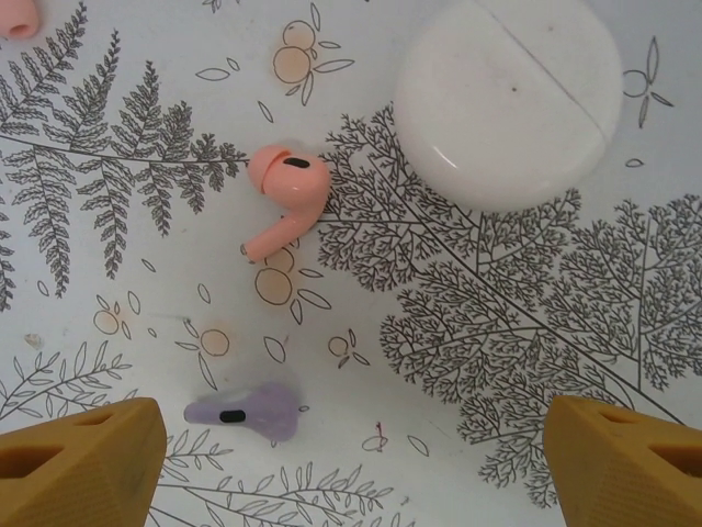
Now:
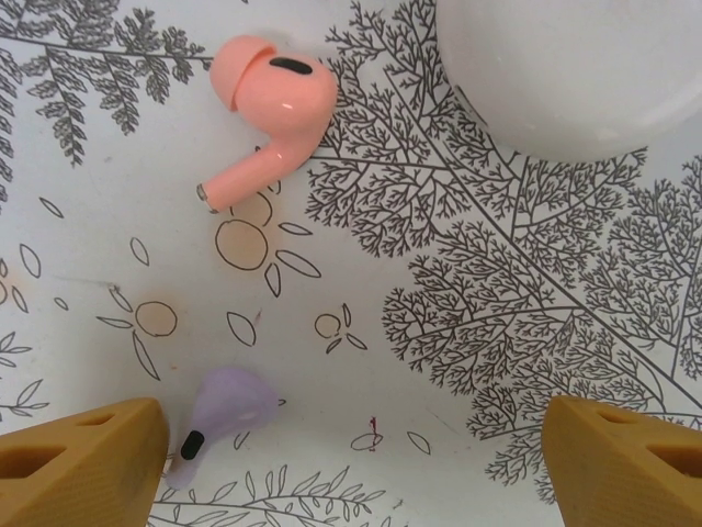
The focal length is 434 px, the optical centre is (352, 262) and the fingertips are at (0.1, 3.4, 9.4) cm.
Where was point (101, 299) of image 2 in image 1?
[178, 328]
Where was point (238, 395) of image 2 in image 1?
[273, 402]
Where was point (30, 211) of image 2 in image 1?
[135, 268]
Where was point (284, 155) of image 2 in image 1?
[298, 221]
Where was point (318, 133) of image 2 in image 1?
[320, 204]
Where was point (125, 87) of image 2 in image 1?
[196, 183]
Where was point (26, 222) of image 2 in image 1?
[133, 276]
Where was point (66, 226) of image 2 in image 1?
[157, 278]
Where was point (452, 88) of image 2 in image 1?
[411, 166]
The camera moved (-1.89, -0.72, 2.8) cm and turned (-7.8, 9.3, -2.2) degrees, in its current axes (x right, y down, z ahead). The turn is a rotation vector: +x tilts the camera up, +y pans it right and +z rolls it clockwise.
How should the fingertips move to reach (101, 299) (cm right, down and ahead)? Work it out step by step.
Match in image 1: (178, 328)
Lens distortion: small
Corrected for the turn = (178, 328) rotated by (7.8, -9.3, 2.2) degrees = (91, 263)
Shift in y = 263 - 299 = -36 px
Pixels from centre = 263 - 262 = 1 px
Depth = (focal length * move down - pixels from centre * move ahead) / shift = (434 * (-0.72) - 1 * 2.8) / (-36) = (-312.48 - 2.8) / (-36) = -315.28 / (-36) = 8.8 cm
Right of the camera = (x - centre x) * depth / focal length = (101 - 352) * 8.8 / 434 = -5.1 cm
Down from the camera = (y - centre y) * depth / focal length = (299 - 262) * 8.8 / 434 = 0.8 cm
From the fingertips = (right, down, depth) - fingertips = (-5.1, 0.8, 8.8) - (0.1, 3.4, 9.4) = (-5.2, -2.6, -0.6) cm
Between the fingers? no
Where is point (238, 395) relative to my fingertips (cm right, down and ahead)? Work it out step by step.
Match in image 1: (273, 402)
Lens distortion: small
Corrected for the turn = (273, 402) rotated by (7.8, -9.3, 2.2) degrees = (197, 339)
Shift in y = 339 - 395 = -56 px
Pixels from centre = 339 - 262 = 77 px
Depth = (focal length * move down - pixels from centre * move ahead) / shift = (434 * (-0.72) - 77 * 2.8) / (-56) = (-312.48 - 215.6) / (-56) = -528.08 / (-56) = 9.4 cm
Right of the camera = (x - centre x) * depth / focal length = (238 - 352) * 9.4 / 434 = -2.5 cm
Down from the camera = (y - centre y) * depth / focal length = (395 - 262) * 9.4 / 434 = 2.9 cm
From the fingertips = (right, down, depth) - fingertips = (-2.5, 2.9, 9.4) - (0.1, 3.4, 9.4) = (-2.6, -0.5, 0.0) cm
Between the fingers? maybe
